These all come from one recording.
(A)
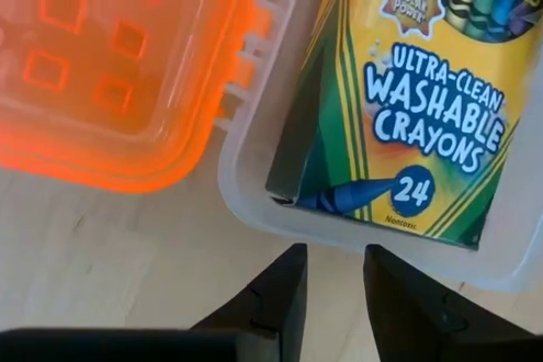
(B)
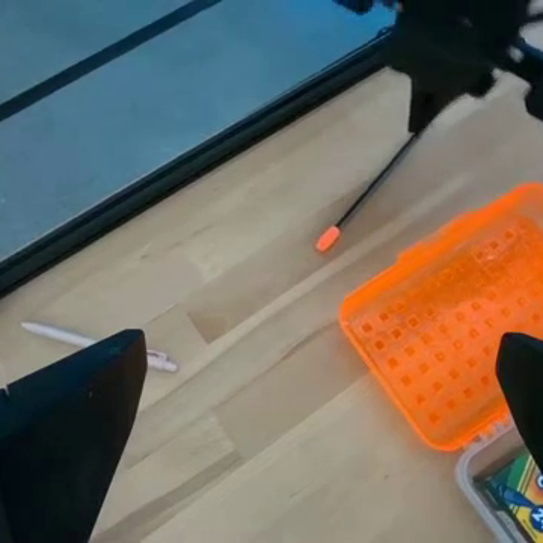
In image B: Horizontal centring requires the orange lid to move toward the left.
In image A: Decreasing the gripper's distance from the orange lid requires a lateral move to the left.
